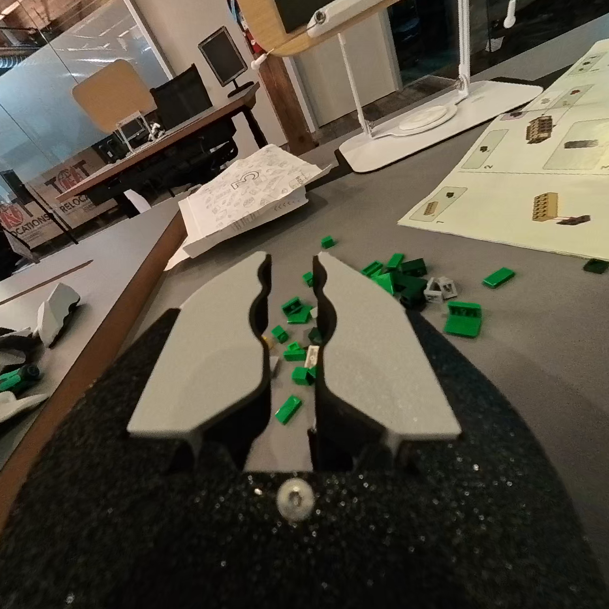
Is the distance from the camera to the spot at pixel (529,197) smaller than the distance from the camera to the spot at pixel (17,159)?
yep
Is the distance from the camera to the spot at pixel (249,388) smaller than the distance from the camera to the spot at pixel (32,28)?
yep
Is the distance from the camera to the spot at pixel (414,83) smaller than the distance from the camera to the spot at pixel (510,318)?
nope
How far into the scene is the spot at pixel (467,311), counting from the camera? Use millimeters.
Looks like 185 mm.
